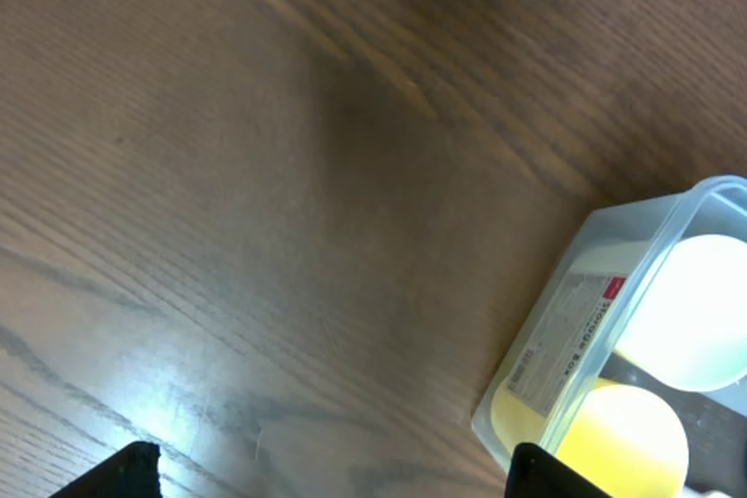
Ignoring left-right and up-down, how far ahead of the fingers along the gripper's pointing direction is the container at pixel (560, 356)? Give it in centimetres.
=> 15.1
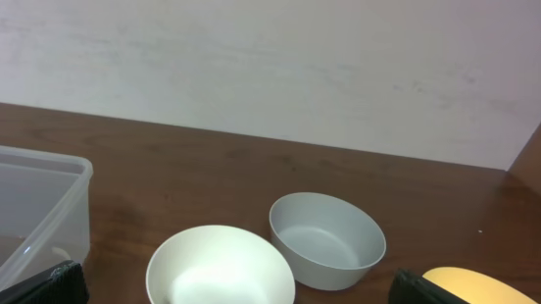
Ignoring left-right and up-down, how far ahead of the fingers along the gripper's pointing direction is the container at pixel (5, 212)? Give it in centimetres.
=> 18.7
